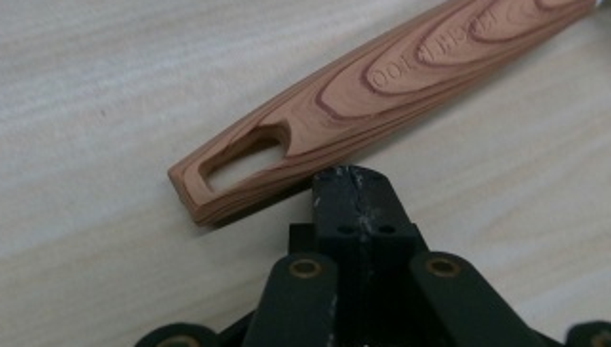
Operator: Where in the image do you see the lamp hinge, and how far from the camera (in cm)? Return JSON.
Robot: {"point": null, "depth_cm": null}
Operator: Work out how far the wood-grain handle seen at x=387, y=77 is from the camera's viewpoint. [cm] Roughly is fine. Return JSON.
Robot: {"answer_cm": 13}
